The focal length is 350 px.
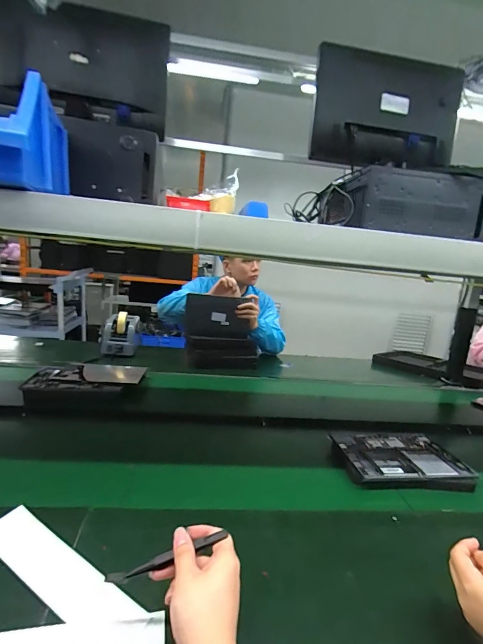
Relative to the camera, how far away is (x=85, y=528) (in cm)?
49.6

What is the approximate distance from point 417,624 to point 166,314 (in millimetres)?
1172

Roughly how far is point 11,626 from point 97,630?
9.0 cm

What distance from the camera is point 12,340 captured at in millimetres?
1343

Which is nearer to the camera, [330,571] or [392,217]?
[330,571]

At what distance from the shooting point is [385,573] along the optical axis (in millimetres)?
471

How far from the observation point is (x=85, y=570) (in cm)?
43.4

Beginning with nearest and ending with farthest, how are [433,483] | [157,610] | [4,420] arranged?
[157,610]
[433,483]
[4,420]

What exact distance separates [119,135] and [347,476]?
790 millimetres

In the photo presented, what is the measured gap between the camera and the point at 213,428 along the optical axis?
0.849m

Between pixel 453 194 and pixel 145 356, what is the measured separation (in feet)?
3.607

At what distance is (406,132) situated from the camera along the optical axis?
0.957 meters

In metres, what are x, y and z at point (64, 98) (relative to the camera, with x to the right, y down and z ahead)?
(-0.413, -0.523, 0.809)

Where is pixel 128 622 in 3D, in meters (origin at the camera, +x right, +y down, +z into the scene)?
(-0.125, 0.331, 0.382)

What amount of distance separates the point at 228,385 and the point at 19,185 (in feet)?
2.703

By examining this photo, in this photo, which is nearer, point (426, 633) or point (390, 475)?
point (426, 633)

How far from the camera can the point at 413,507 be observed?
617 millimetres

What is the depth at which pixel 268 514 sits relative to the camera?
1.854 ft

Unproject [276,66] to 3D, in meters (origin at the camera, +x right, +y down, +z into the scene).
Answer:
(0.111, -0.798, 1.081)

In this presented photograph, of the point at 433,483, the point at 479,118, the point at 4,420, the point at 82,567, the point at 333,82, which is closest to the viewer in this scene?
the point at 82,567

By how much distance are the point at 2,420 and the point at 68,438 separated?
0.151 metres

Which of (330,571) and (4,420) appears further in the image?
(4,420)

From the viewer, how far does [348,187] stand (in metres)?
0.864
